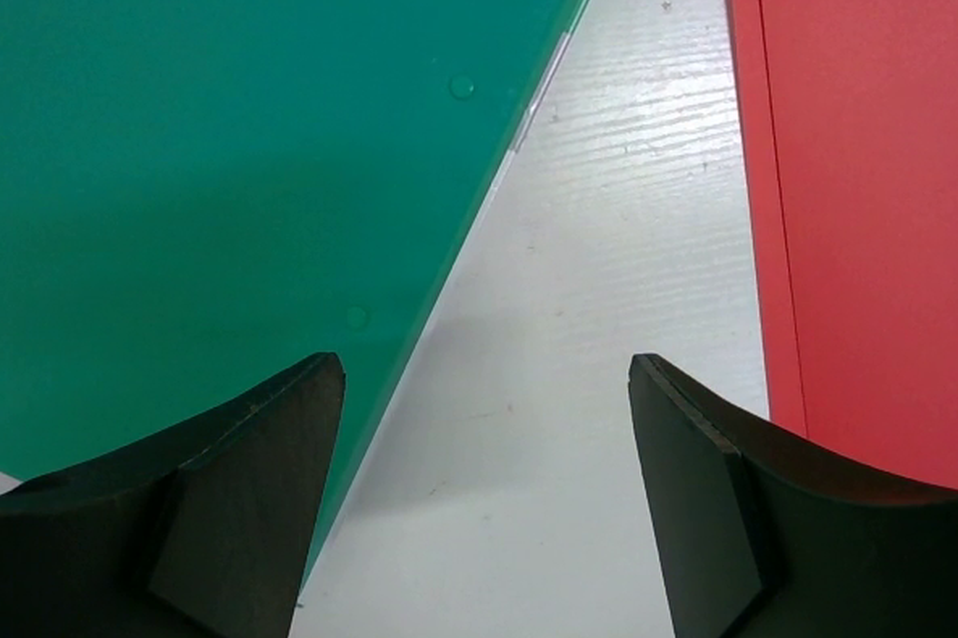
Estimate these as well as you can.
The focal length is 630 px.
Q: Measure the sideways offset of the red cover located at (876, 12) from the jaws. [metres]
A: It comes to 0.135 m right.
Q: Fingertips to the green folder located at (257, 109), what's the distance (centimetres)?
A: About 12.3 cm.
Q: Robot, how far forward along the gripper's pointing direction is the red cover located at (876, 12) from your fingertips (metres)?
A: Something like 0.135 m.
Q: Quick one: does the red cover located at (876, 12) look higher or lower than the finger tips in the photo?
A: In the photo, the red cover located at (876, 12) appears higher than the finger tips.
